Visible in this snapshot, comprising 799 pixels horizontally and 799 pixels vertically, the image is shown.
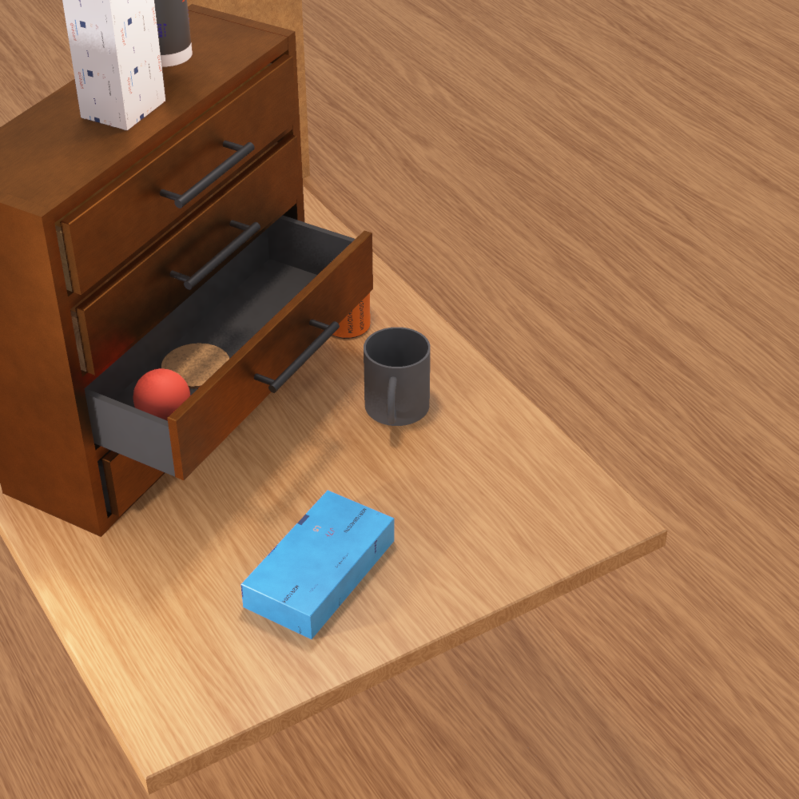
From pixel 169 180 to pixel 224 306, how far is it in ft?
0.998

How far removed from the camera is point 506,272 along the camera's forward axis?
132.89 inches

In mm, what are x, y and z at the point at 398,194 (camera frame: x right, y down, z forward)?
(-3, -501, 3627)

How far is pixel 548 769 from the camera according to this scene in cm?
233.9

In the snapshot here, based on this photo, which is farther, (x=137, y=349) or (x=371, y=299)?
(x=371, y=299)

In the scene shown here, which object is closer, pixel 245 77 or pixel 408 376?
pixel 245 77

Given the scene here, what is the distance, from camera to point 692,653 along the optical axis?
2.518 meters

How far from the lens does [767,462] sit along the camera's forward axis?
2.885m

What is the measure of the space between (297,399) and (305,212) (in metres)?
0.460

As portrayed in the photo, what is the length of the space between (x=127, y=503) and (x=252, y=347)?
0.845ft

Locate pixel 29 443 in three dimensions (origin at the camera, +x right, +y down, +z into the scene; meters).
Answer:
(-0.439, 0.052, 1.759)

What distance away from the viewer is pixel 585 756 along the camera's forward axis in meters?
2.357

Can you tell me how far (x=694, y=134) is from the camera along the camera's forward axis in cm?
384.5

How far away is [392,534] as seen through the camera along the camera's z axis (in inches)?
70.09

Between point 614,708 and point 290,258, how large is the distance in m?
0.958

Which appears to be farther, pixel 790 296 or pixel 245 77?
pixel 790 296

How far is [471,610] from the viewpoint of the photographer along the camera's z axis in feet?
5.605
